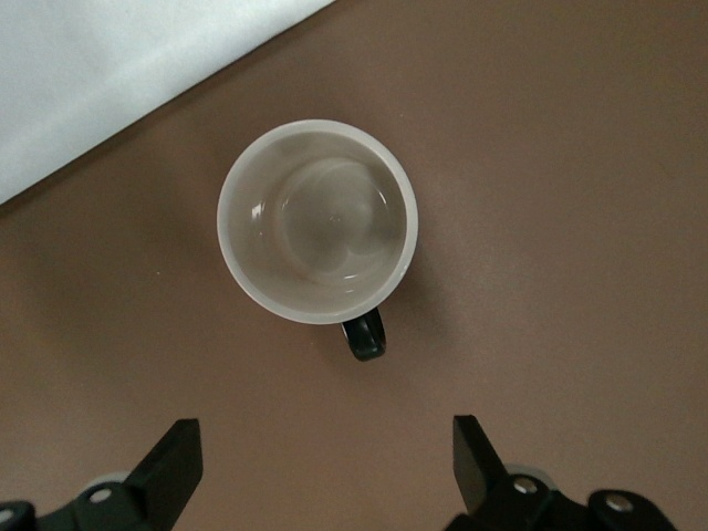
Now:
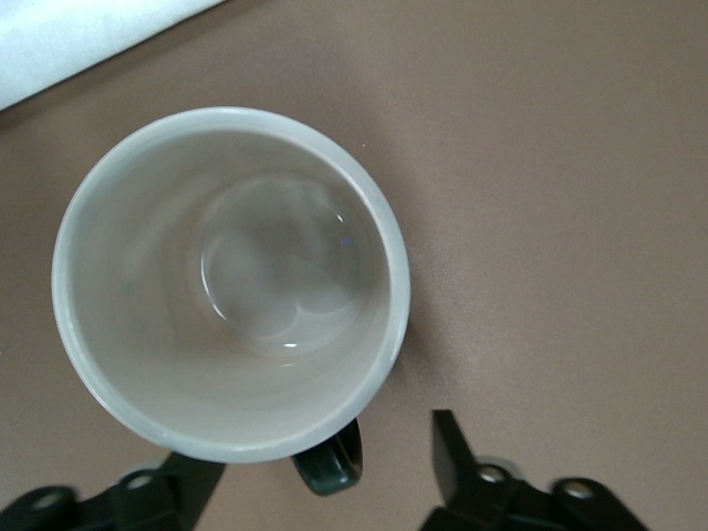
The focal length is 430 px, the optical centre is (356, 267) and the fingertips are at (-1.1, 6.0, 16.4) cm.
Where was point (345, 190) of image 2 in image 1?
[380, 166]
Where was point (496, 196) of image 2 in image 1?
[489, 154]
